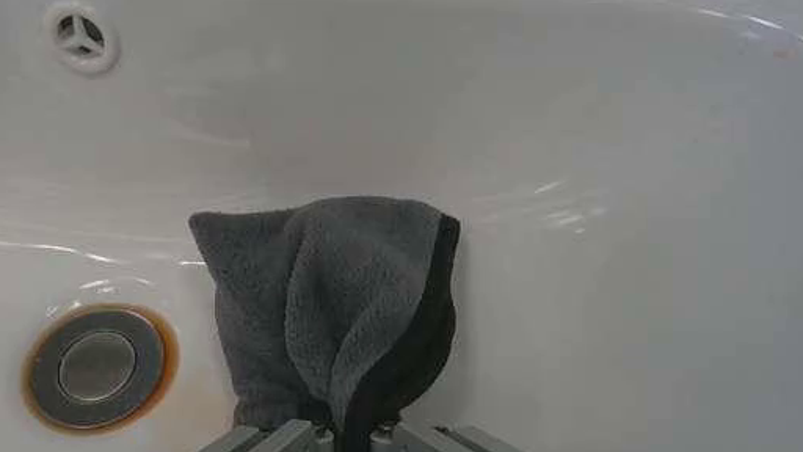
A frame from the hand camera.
The physical width of the round metal drain @ (96, 371) comes out to 5.8 cm.
The camera is separated from the round metal drain @ (96, 371) by 26.5 cm.
The vector from the small dark grey towel @ (330, 308) to the washbasin @ (612, 118) has a length of 11.9 cm.
The depth of the washbasin is 20.8 cm.
